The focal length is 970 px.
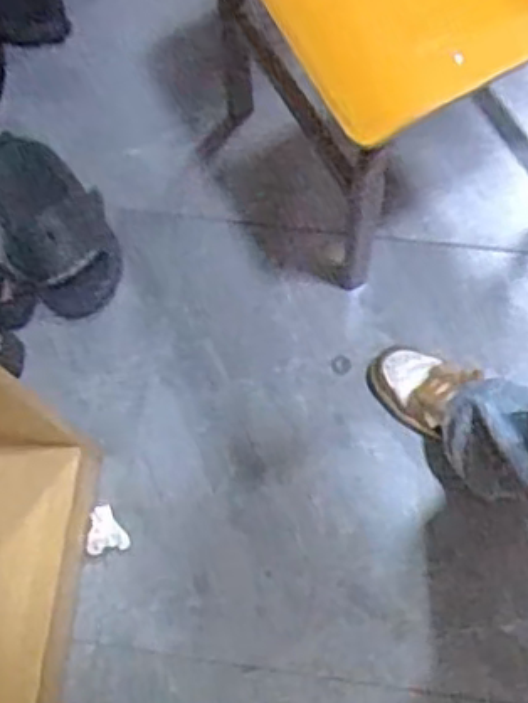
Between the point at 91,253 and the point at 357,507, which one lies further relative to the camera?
the point at 91,253

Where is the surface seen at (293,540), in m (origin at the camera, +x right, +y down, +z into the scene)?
(0.037, 0.238, 1.214)

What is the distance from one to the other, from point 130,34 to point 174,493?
75.6 centimetres

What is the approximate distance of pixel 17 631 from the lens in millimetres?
1148

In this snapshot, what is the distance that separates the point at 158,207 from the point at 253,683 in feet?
2.121

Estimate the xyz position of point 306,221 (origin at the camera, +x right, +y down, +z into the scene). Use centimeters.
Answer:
(5.9, -17.6, 133.8)

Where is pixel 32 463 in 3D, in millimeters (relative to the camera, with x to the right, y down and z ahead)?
(-276, 134, 1172)

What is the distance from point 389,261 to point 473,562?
0.410 m

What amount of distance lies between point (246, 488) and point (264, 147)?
469mm

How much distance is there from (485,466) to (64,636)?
1.777 ft

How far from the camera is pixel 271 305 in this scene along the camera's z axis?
4.278 feet

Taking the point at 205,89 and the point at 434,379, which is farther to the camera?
the point at 205,89

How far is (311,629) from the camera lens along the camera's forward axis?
1185 millimetres

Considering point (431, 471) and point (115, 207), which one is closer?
point (431, 471)

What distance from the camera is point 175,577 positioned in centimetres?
120.6

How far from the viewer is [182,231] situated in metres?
1.355

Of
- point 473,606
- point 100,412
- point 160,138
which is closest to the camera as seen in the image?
point 473,606

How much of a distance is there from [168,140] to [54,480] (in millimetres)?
532

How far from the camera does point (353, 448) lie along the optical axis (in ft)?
4.081

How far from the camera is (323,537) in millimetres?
1212

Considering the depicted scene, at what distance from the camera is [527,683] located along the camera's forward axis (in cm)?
113.7

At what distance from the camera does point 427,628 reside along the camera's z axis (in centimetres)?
116.7

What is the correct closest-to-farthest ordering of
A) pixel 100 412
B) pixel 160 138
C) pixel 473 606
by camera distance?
pixel 473 606 < pixel 100 412 < pixel 160 138
